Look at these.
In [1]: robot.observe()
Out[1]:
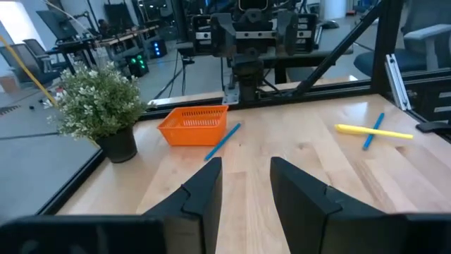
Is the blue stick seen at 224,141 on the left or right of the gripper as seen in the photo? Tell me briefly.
left
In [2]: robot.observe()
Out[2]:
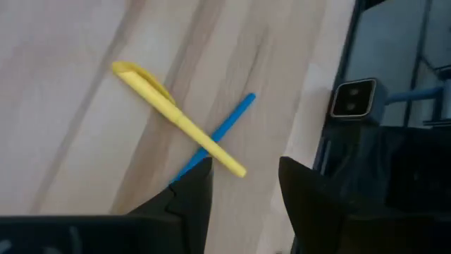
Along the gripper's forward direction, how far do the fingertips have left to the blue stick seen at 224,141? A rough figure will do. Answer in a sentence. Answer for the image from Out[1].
It's 40 cm.
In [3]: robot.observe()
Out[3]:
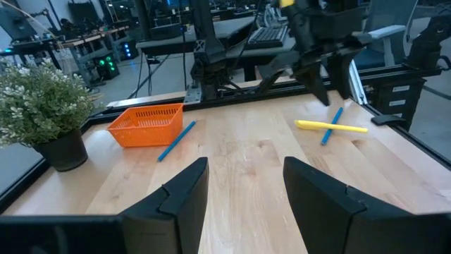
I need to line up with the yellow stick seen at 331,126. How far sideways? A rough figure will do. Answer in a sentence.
That's 20 cm to the right.
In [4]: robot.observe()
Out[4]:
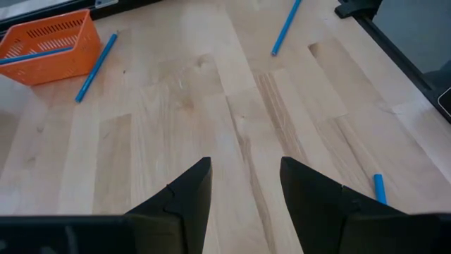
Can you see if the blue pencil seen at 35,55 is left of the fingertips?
Yes.
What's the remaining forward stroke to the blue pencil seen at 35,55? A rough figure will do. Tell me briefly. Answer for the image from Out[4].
Roughly 29 cm ahead of the tips.
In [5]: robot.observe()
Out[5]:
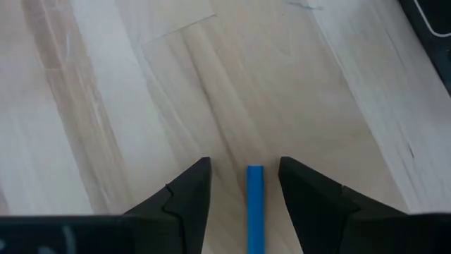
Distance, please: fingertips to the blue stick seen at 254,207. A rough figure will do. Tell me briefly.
Something like 2 cm.
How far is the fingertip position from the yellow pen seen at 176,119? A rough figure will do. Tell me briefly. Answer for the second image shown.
10 cm.
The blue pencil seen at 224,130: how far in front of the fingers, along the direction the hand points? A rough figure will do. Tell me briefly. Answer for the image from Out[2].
Looks like 11 cm.
